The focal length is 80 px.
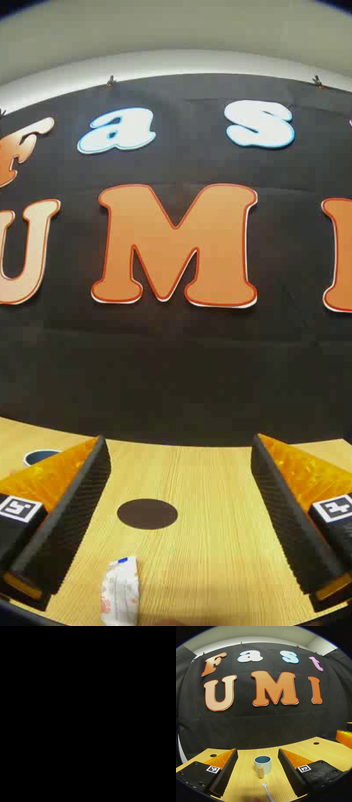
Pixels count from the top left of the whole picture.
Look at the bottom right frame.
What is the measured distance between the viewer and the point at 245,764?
41.3 cm

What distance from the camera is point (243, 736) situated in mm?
620

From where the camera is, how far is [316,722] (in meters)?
0.673

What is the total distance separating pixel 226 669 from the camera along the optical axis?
0.571 meters

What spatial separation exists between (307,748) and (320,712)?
44.7 centimetres

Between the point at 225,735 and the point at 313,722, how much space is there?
843 mm

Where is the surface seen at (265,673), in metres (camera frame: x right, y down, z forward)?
(0.018, -0.410, 0.609)

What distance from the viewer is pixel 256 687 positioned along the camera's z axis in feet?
2.003

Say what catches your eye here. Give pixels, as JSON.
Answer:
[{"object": "pale blue-lined cup", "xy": [262, 764]}, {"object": "desktop", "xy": [247, 777]}, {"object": "white toothbrush", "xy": [268, 794]}]

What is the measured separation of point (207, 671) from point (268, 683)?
2.203 feet

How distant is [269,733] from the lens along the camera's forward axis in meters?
0.641

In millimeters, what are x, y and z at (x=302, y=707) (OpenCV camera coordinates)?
(351, -67, 643)

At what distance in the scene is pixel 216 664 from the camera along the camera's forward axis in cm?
55.6

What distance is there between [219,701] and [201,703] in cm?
21.6

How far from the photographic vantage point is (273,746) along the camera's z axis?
65.0cm
